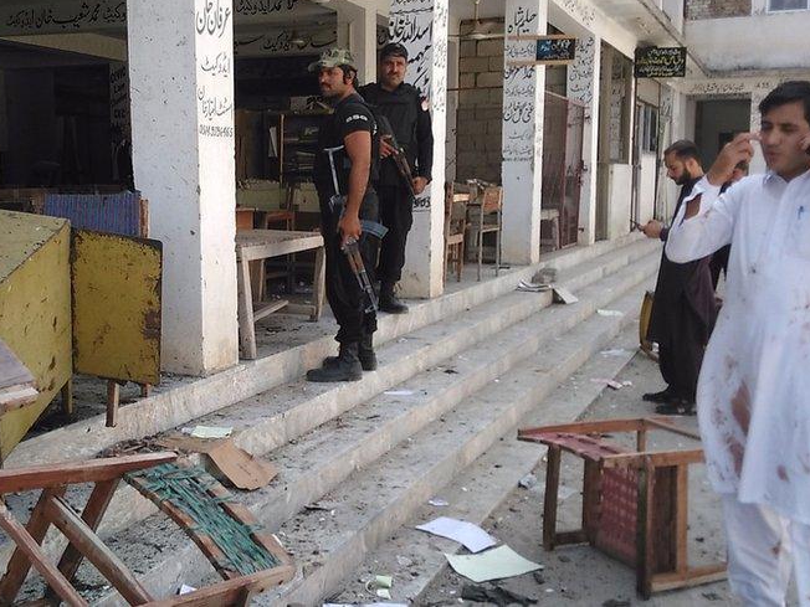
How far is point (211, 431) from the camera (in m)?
3.758
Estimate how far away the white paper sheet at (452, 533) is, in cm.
382.8
